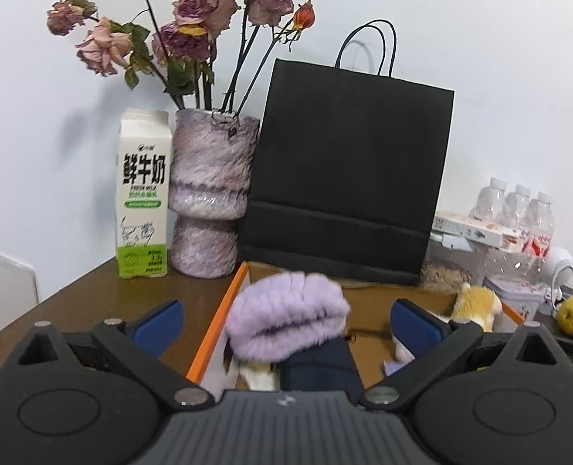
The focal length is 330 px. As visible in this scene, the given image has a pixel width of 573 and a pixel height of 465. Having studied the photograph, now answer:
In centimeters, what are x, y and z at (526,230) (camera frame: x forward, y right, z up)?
(47.2, 43.3, 0.0)

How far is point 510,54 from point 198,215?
0.63m

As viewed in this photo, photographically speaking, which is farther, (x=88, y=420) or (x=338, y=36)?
(x=338, y=36)

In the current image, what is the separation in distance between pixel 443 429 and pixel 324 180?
39.2 centimetres

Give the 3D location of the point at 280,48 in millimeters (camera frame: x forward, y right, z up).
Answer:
(482, -10, 307)

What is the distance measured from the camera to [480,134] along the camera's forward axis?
48.5 cm

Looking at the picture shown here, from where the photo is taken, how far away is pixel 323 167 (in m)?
0.42

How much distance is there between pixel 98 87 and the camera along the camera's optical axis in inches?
20.51

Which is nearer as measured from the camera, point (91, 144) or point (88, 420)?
point (88, 420)

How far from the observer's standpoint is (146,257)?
0.43 metres

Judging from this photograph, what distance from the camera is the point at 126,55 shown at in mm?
325

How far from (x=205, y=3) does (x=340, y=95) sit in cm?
20.9

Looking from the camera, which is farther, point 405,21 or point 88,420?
point 405,21

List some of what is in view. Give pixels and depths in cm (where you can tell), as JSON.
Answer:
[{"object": "black paper bag", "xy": [346, 166], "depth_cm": 41.7}, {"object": "dark navy pouch", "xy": [320, 367], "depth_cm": 24.2}, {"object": "brown tabletop", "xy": [150, 306]}, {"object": "milk carton", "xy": [143, 197], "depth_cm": 40.3}]

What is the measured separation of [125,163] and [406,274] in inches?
16.20

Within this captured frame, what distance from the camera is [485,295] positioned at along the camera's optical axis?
12.62 inches

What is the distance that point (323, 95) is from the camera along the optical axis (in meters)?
0.40

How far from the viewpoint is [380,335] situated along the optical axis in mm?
377
